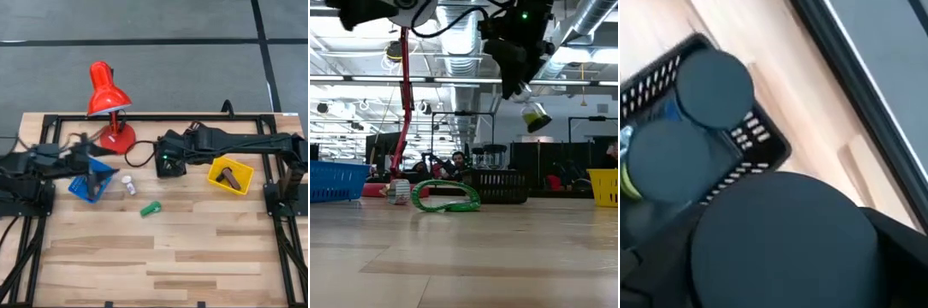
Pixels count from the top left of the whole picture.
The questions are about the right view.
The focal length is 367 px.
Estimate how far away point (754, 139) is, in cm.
29.0
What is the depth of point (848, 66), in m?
0.361
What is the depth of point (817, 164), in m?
0.351
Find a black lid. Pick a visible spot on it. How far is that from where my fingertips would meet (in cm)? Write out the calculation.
Where the fingertips would meet: pixel (782, 221), depth: about 10.9 cm
Black lid: pixel (787, 249), depth: about 8.0 cm
Ahead = object depth - fingertip depth = 8.0 - 10.9 = -2.9 cm
Right of the fingertips: about -0.2 cm
Down from the fingertips: about 0.1 cm
Distance = sqrt(ahead^2 + right^2 + down^2) = sqrt((-2.9)^2 + (-0.2)^2 + 0.1^2) = 2.9 cm
